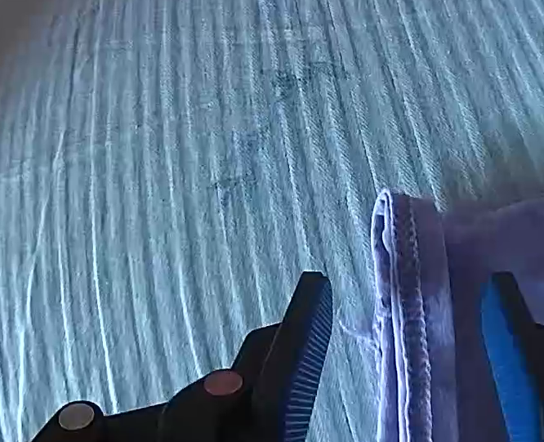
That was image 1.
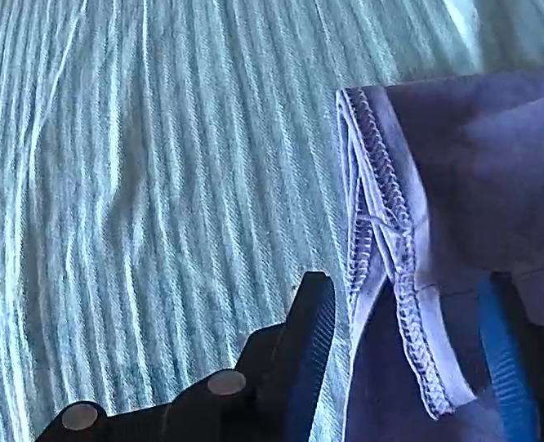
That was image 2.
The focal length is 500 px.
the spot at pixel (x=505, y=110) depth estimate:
150mm.
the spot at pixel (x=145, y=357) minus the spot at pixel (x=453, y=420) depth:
37mm.
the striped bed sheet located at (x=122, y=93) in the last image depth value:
205mm.
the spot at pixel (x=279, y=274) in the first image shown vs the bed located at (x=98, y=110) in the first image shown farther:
The bed located at (x=98, y=110) in the first image shown.
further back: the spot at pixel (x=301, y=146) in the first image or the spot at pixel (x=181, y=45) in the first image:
The spot at pixel (x=181, y=45) in the first image.
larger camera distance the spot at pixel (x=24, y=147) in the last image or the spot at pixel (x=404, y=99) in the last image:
The spot at pixel (x=24, y=147) in the last image.
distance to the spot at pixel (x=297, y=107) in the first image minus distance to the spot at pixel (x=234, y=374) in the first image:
85mm.
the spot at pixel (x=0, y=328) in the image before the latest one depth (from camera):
181mm.
